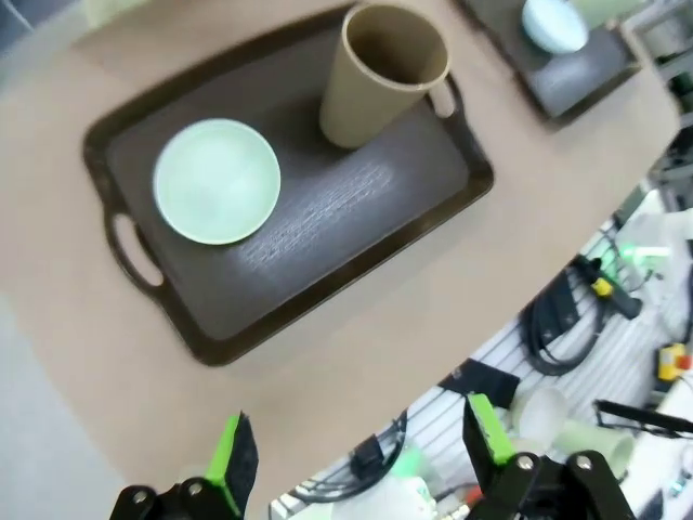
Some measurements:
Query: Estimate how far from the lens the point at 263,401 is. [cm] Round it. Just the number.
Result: 40
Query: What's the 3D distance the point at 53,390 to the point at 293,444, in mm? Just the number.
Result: 275
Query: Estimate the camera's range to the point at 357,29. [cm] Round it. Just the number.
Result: 28
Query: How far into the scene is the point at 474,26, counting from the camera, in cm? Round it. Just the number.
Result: 50
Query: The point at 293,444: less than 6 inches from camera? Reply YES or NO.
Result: NO
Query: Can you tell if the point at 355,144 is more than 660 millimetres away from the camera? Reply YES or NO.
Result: NO
